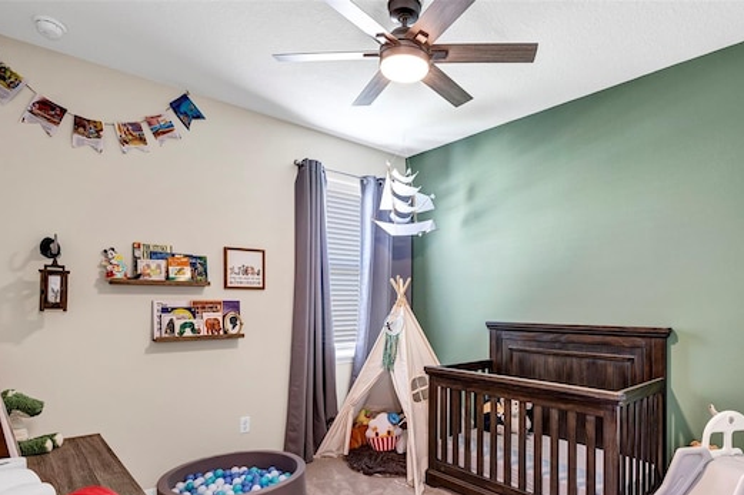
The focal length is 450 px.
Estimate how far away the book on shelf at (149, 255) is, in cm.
269.6
